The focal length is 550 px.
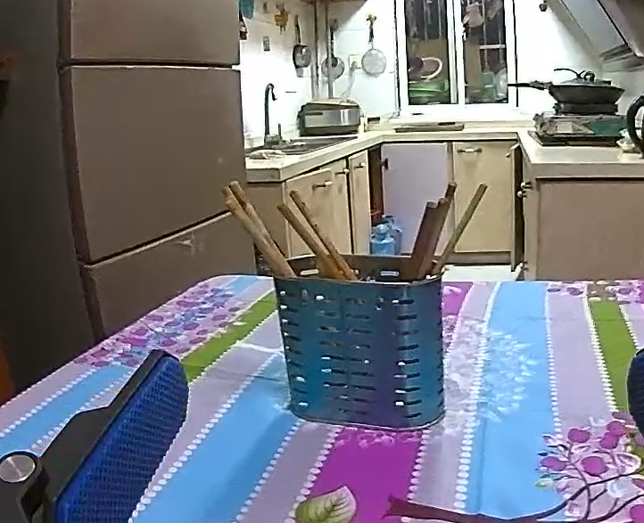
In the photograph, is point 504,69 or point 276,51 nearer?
point 276,51

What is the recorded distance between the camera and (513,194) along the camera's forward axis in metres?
2.856

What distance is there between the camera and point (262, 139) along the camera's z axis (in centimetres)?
266.8

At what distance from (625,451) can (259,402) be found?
0.338 meters

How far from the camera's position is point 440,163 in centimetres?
298.0

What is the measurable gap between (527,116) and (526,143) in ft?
4.046

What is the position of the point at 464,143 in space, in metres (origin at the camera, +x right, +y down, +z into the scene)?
(0.783, -0.648, 2.923)

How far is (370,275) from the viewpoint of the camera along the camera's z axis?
0.510m

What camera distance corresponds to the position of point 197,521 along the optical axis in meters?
0.367

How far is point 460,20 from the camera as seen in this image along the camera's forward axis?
3.208 metres

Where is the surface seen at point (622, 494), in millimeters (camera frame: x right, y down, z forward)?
(202, 173, 323)

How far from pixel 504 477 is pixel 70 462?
36.8 centimetres

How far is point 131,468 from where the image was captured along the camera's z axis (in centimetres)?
9.8

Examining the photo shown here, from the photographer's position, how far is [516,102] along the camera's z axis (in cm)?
323.8

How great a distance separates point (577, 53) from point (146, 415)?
343.6 centimetres

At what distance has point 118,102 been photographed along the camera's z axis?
935 mm

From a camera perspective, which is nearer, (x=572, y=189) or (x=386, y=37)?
(x=572, y=189)

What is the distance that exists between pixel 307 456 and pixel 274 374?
0.155m

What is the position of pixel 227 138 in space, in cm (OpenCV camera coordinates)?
(-22.9, -28.8, 128.3)

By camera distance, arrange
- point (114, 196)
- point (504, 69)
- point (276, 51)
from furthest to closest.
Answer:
point (504, 69)
point (276, 51)
point (114, 196)

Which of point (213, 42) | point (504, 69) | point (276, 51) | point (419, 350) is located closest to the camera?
point (419, 350)

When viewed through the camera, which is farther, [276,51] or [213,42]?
[276,51]

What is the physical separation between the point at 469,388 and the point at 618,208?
1216 mm
